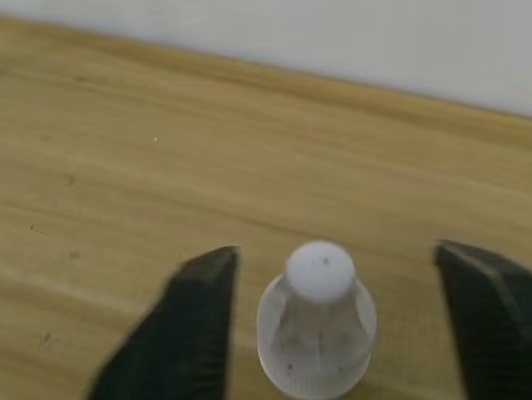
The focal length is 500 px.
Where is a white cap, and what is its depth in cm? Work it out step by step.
Position in the image: (297, 358)
Opposite edges: (257, 321), (376, 321)
Span in pixels = 376 - 257 = 119 px
Real span ≈ 2.5 cm
Depth = focal length * real span / span in pixels = 500 * 2.5 / 119 = 10.5 cm
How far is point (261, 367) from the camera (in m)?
0.113
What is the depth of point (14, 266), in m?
0.136
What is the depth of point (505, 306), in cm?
7.1
